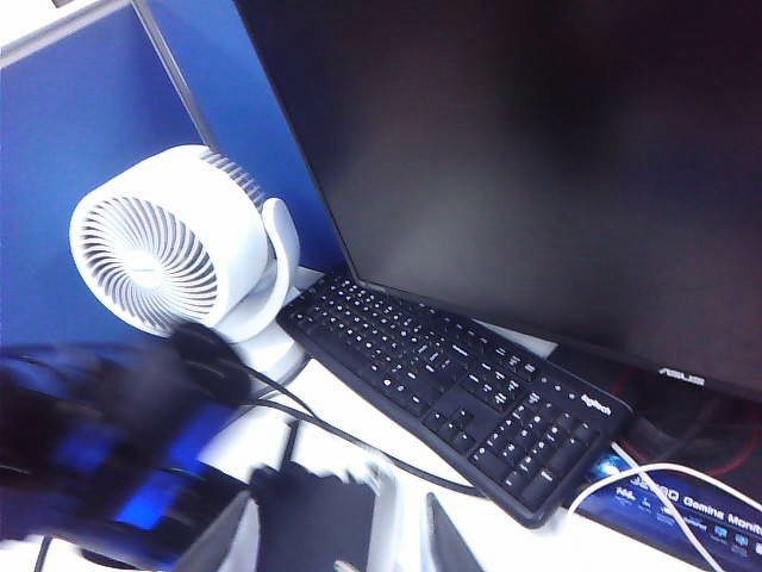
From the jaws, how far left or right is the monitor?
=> Looks like 94 millimeters to the right.
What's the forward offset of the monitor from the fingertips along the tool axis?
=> 259 millimeters in the pointing direction.
